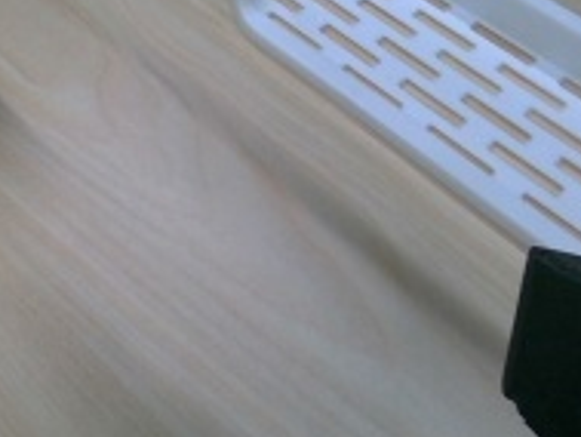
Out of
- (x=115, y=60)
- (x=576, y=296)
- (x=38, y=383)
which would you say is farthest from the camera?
(x=115, y=60)

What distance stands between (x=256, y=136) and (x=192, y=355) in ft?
0.226

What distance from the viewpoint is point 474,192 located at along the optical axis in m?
0.194

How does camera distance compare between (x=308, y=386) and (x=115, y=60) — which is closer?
(x=308, y=386)

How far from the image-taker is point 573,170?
20.4cm

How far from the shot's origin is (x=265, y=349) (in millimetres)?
165

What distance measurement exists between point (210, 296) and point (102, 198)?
4.2 centimetres

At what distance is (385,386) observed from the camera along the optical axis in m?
0.165

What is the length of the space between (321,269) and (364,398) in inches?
1.35

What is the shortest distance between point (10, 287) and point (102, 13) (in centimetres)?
10.2

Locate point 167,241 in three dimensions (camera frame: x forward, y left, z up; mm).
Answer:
(176, 33, -6)

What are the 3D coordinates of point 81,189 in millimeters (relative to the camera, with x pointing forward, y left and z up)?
(180, 58, 8)

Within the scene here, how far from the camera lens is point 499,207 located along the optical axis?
0.193 metres

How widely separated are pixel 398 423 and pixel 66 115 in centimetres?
12.4

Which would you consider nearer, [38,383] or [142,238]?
[38,383]

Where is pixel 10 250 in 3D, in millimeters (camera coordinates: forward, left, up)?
(167, 74, -9)

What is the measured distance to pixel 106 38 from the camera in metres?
0.209

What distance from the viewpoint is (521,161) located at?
0.667 ft

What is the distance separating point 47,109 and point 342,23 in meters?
0.098

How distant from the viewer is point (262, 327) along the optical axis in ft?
0.550

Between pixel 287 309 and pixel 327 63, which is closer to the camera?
pixel 287 309

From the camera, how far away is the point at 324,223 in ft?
0.609

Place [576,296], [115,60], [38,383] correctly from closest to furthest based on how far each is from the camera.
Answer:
[576,296] → [38,383] → [115,60]
